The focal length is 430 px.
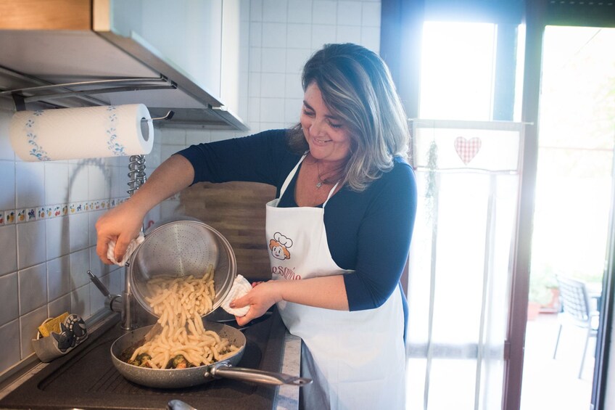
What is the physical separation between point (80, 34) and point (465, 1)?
73.7 inches

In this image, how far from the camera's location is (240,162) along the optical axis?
129cm

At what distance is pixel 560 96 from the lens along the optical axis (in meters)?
2.31

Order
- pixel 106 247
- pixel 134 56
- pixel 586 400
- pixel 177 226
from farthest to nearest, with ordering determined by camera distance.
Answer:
pixel 586 400 → pixel 177 226 → pixel 106 247 → pixel 134 56

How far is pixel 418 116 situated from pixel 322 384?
50.5 inches

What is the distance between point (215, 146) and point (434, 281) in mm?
1196

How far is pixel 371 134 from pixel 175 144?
106 cm

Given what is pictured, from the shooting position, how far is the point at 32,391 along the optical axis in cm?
85

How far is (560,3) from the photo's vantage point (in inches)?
76.4

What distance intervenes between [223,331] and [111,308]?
38cm

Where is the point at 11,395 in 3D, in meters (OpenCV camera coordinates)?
(-0.58, 0.37, 0.83)

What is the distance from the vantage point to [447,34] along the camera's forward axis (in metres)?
1.98

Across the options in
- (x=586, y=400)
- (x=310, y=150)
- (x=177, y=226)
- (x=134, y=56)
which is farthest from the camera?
(x=586, y=400)

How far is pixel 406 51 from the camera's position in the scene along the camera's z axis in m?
1.92

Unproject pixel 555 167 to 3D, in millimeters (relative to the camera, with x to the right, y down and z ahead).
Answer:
(1537, -233, 2633)

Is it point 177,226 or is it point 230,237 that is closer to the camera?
point 177,226

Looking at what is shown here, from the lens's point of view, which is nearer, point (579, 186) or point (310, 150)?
point (310, 150)

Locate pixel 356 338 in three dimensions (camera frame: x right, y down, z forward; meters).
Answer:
(0.14, 0.38, 1.20)

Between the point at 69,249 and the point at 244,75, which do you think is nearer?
the point at 69,249

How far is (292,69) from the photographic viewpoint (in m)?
1.90

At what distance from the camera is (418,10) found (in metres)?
1.91

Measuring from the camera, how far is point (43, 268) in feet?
3.29

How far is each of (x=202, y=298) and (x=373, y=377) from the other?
1.76 feet
